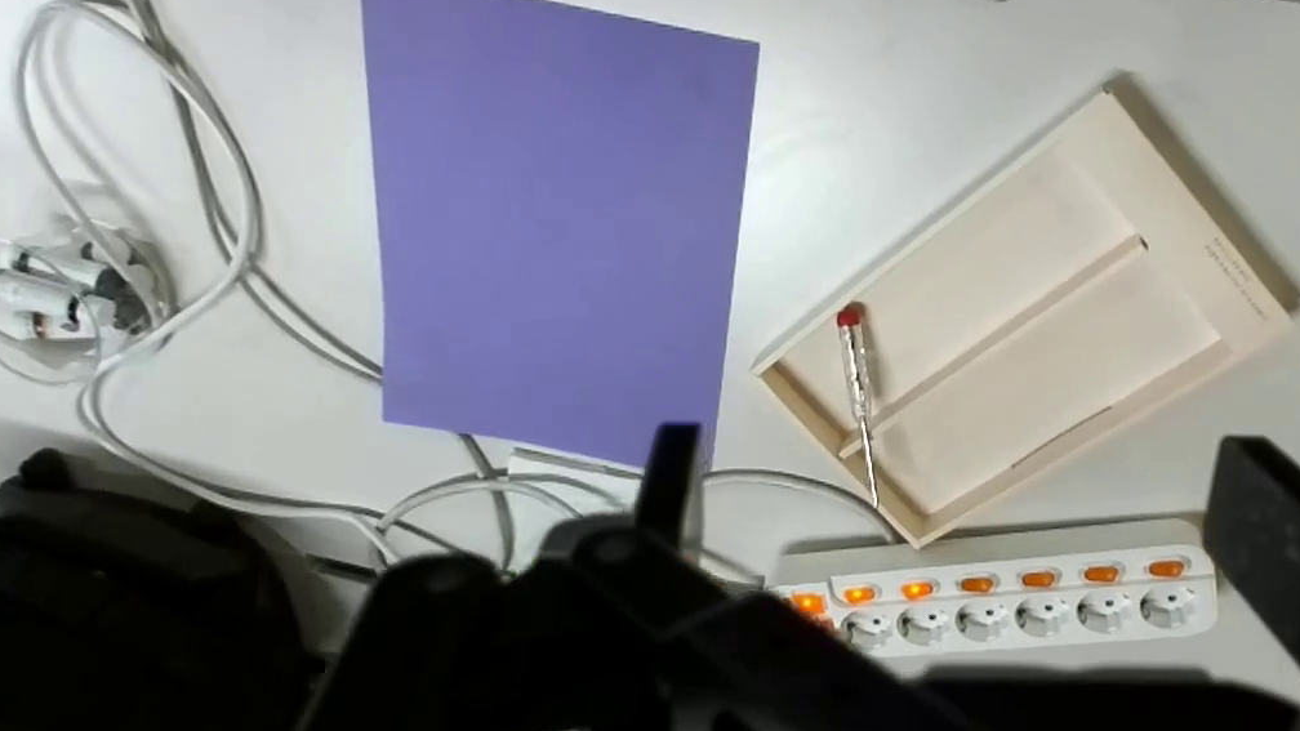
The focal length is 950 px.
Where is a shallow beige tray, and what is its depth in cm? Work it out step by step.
Pixel: (1073, 297)
Endpoints: (838, 457), (1200, 205)
Span in the image = √((1200 - 838)² + (457 - 205)²) = 441 px
Actual span ≈ 28.4 cm
Depth = focal length × actual span / span in the image = 950 × 28.4 / 441 = 61.2 cm
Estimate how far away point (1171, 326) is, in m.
0.60
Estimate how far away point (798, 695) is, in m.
0.08
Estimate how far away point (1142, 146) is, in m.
0.53
